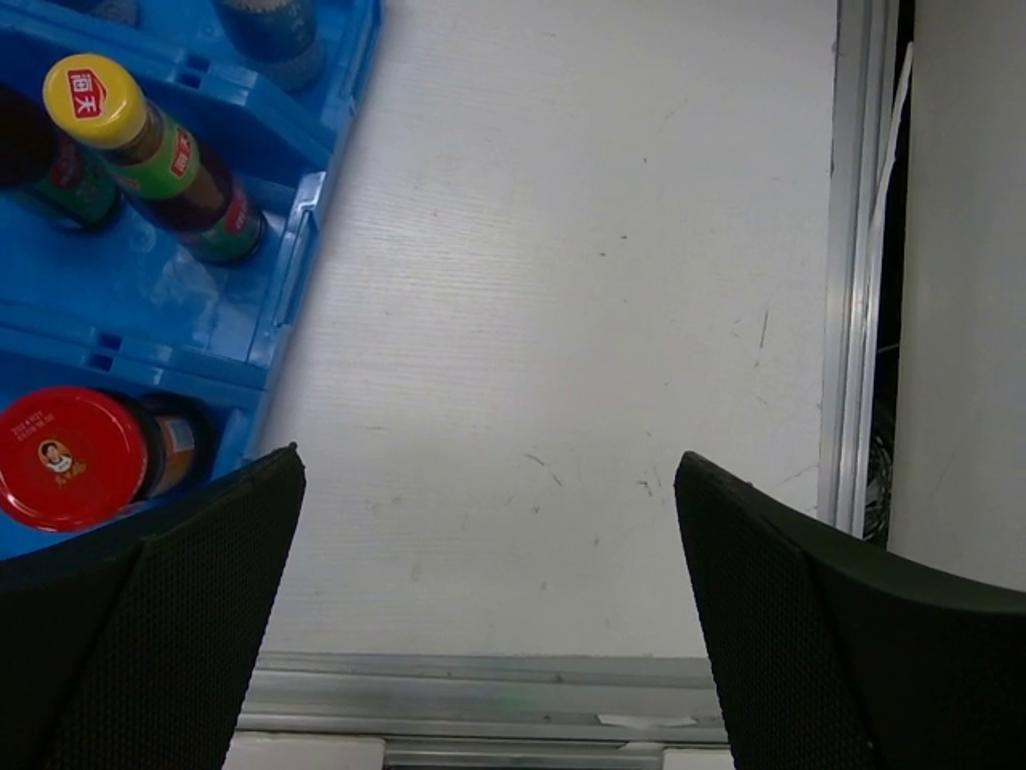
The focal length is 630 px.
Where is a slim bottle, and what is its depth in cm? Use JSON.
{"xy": [177, 180], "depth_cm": 29.5}
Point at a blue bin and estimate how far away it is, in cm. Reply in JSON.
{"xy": [116, 312], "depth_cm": 41.2}
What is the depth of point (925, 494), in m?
0.517
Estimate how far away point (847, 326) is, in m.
0.529
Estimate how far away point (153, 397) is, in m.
0.358
